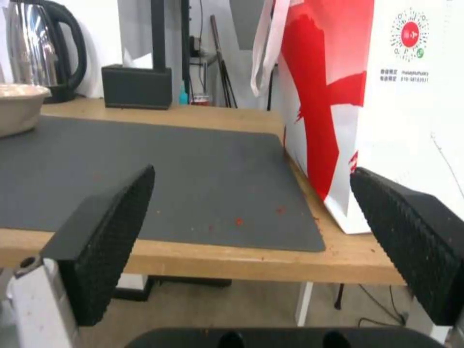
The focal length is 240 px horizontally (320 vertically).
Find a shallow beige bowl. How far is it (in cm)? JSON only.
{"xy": [17, 109], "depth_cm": 48.6}
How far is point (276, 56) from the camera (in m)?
0.334
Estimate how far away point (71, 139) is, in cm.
51.3
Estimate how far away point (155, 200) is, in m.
0.354
